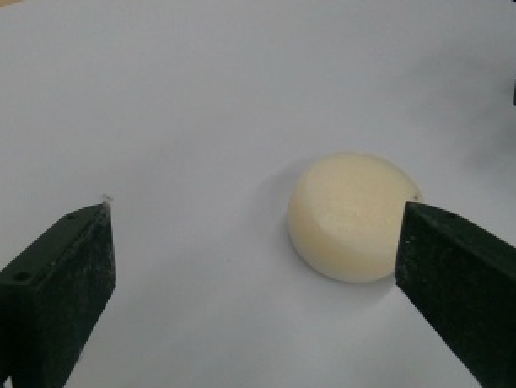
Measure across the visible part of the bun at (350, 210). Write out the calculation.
Actual span ≈ 6.8 cm
Opposite edges: (325, 276), (373, 155)
Span in the image = √((373 − 325)² + (276 − 155)²) = 130 px
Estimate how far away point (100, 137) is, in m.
0.236
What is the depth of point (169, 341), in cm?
16.7
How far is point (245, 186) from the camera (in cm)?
21.9
